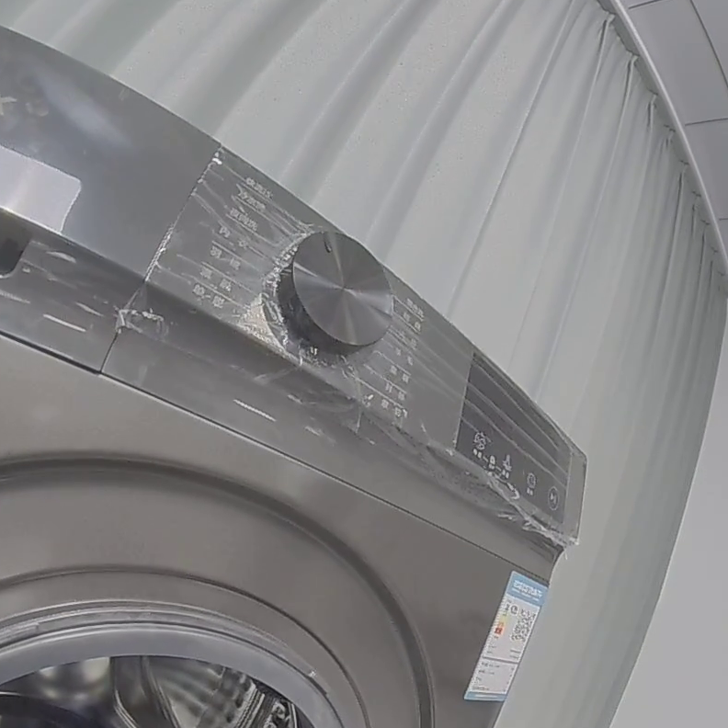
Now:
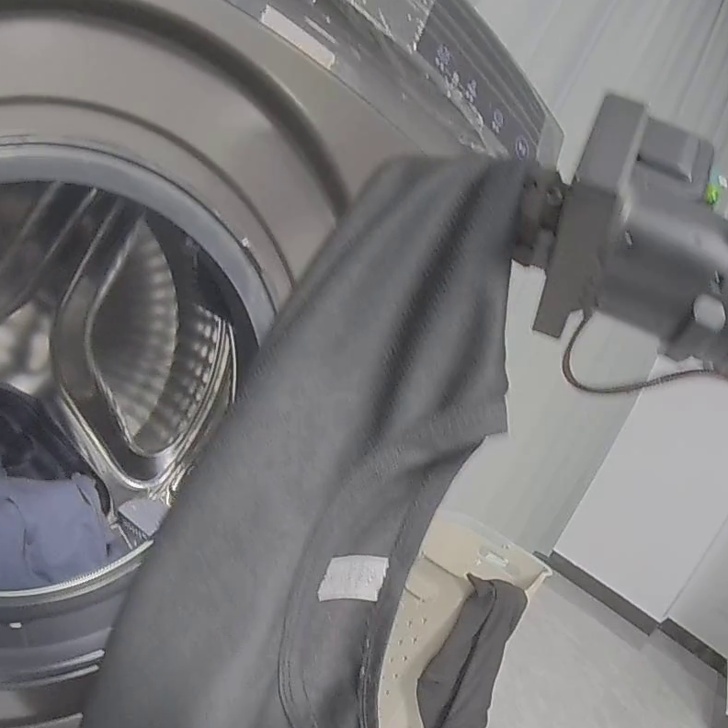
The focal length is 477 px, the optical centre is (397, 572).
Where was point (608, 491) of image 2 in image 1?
[647, 686]
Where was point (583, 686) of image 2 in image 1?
out of view
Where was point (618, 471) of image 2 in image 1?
[653, 664]
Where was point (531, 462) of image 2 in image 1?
[567, 676]
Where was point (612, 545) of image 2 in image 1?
out of view
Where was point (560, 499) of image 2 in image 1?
[599, 703]
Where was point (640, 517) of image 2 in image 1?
[682, 708]
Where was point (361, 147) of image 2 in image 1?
[411, 556]
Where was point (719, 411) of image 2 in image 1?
out of view
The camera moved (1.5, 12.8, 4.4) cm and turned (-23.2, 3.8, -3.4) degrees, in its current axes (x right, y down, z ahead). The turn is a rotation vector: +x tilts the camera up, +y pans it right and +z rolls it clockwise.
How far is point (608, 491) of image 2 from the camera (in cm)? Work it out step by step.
In image 1: (647, 686)
Lens distortion: too large to triangulate
Depth by eye: about 233.4 cm
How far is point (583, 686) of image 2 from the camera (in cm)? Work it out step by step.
In image 1: out of view, so can't triangulate
Depth by eye: about 142.0 cm
